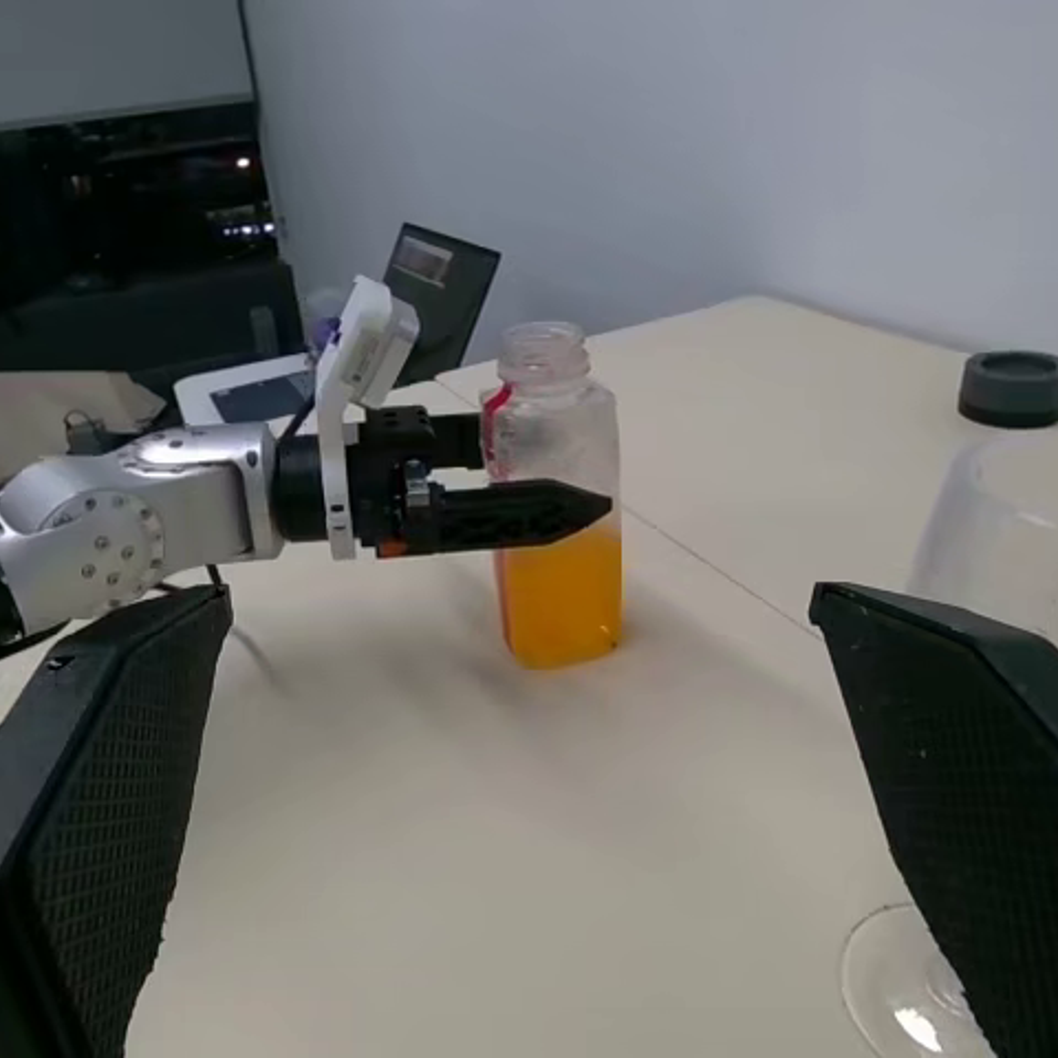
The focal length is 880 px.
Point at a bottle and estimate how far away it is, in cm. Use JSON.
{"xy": [549, 417], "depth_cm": 36.2}
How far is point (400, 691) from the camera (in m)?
0.406
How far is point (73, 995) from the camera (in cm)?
6.1
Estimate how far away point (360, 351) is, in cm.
34.3
